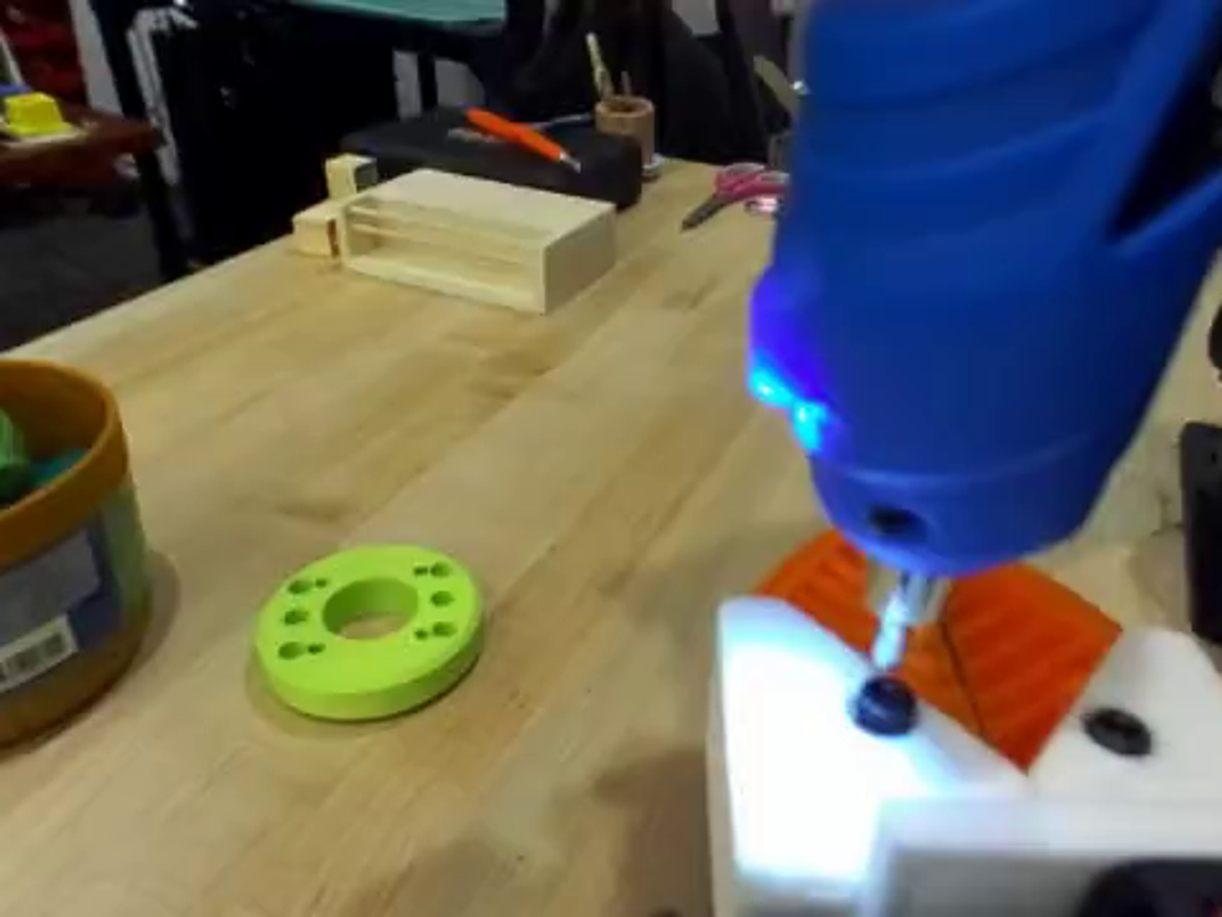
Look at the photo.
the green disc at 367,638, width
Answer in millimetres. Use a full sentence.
The real-world width of the green disc at 367,638 is close to 85 mm.

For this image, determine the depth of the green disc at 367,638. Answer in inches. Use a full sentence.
The distance from the camera to the green disc at 367,638 is 15.2 in.

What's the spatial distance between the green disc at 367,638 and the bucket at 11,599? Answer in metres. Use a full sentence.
distance from the green disc at 367,638 to the bucket at 11,599 is roughly 0.125 m

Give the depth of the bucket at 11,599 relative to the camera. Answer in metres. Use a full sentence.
Looking through the camera, the bucket at 11,599 is about 0.304 m away.

